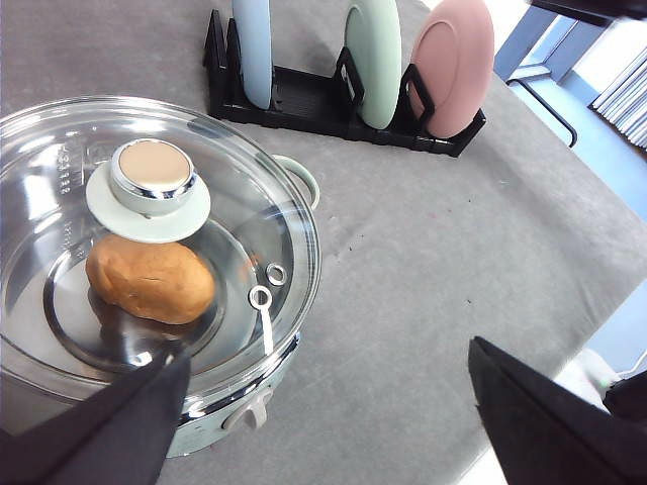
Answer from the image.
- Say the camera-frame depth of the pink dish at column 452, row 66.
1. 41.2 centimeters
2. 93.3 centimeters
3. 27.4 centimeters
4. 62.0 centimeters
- 4.
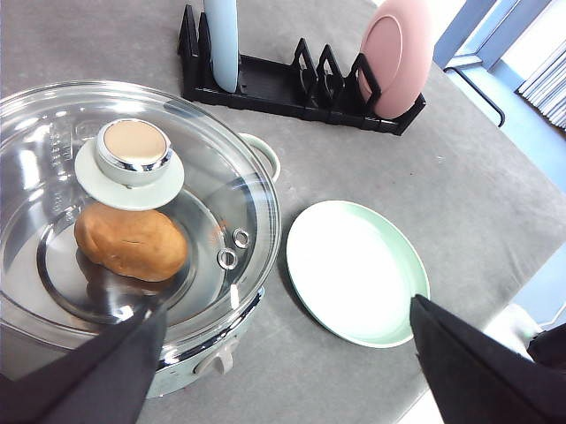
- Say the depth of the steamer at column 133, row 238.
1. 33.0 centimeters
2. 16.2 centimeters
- 1.
